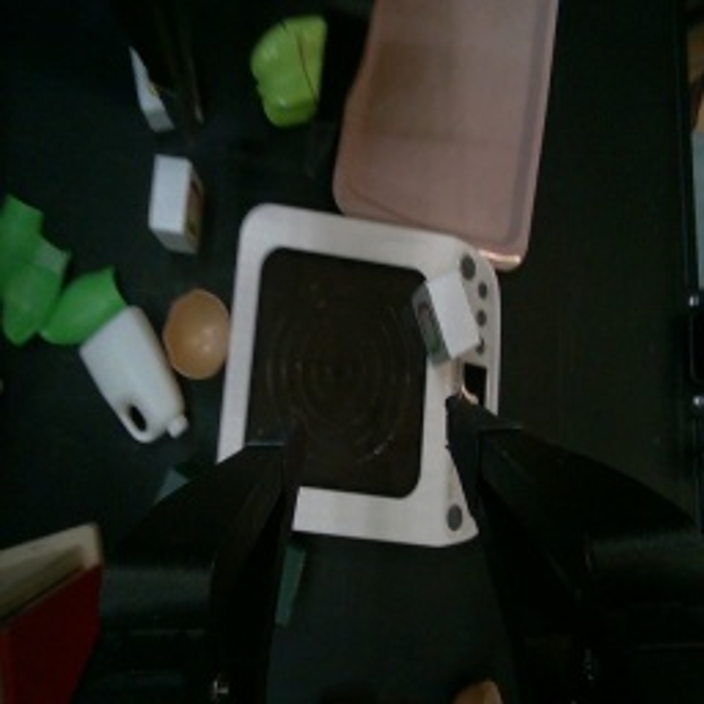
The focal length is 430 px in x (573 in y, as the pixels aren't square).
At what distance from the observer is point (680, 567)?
70mm

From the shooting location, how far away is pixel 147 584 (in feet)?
0.232

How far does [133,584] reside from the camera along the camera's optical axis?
7.1 cm

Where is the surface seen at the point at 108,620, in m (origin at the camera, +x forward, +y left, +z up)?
(0.069, 0.040, -0.032)

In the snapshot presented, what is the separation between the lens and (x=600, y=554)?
71 mm

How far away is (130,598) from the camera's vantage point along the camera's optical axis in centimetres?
7.0

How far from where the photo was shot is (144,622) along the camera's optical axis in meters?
0.069

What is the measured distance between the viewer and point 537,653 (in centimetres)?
9.8

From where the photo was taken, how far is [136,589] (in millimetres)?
70

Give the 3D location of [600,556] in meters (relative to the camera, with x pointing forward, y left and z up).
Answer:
(0.070, -0.041, -0.025)

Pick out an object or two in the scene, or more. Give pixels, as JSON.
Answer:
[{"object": "stove", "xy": [358, 232]}, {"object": "salmon-pink mat", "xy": [455, 125]}]
